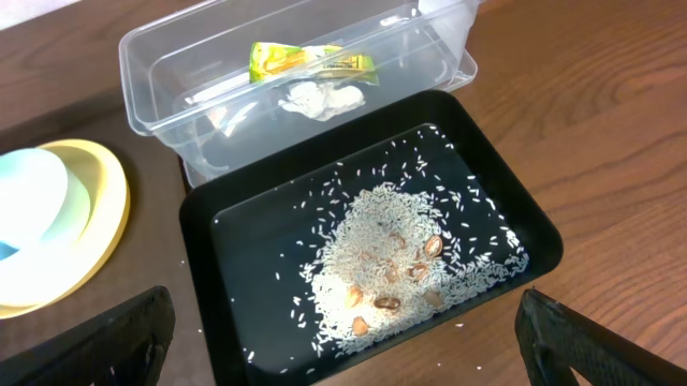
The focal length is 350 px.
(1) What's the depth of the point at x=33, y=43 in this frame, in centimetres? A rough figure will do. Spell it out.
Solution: Fifty centimetres.
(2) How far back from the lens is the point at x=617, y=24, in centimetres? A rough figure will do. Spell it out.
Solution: Thirty-seven centimetres.
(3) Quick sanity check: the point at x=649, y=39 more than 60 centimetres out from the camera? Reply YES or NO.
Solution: NO.
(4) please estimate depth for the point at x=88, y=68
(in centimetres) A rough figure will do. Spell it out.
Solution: Forty-six centimetres.
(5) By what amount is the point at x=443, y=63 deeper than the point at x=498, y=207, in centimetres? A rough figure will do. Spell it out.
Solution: Six centimetres.
